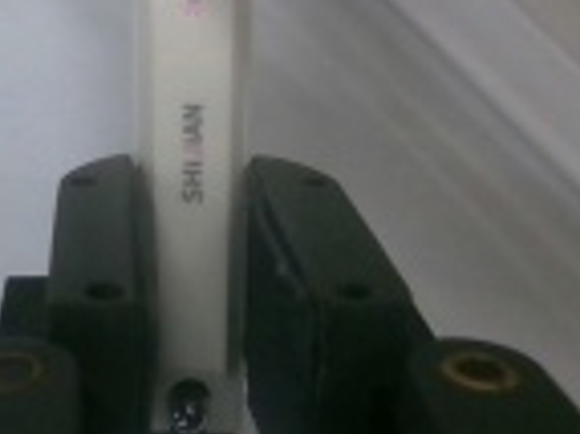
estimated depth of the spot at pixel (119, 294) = 77 mm.
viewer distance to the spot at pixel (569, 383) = 136 mm.
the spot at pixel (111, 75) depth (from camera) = 141 mm.
